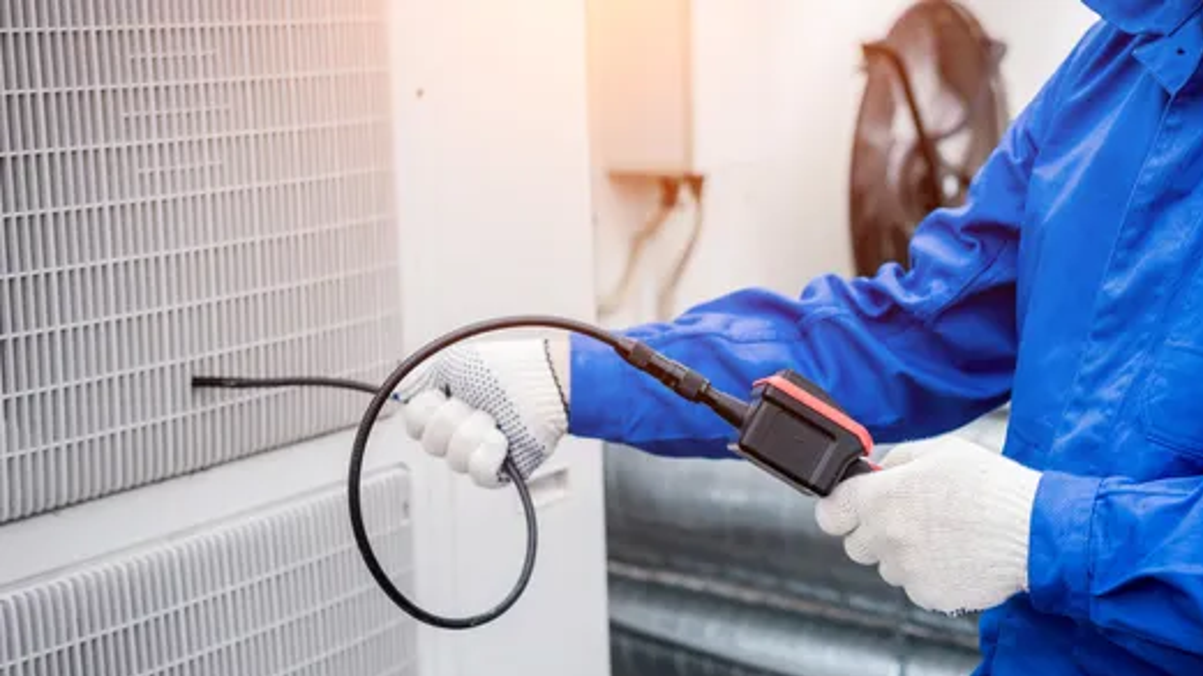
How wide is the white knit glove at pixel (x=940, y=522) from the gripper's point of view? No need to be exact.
roughly 0.1 meters

